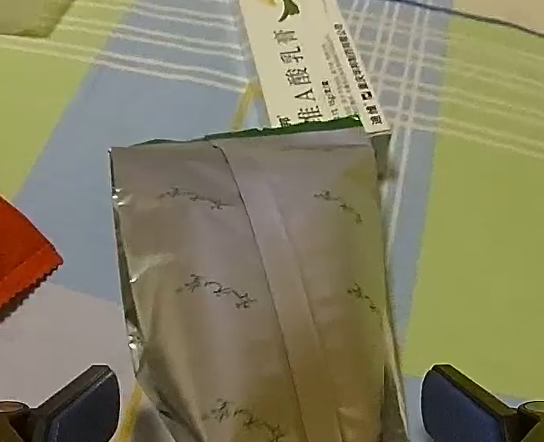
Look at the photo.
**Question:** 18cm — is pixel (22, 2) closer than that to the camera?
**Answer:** Nope

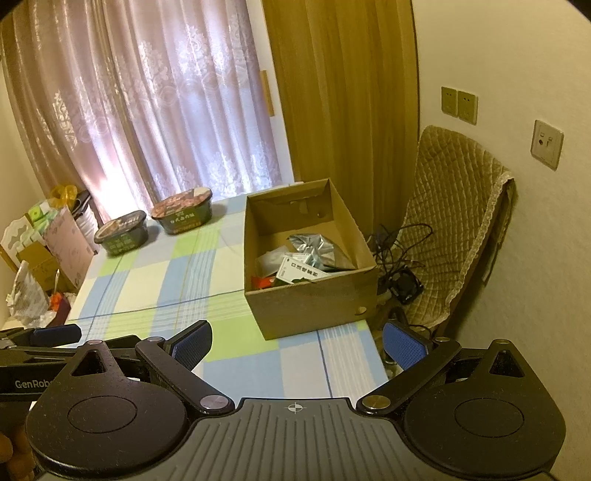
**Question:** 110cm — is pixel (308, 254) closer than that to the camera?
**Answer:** Yep

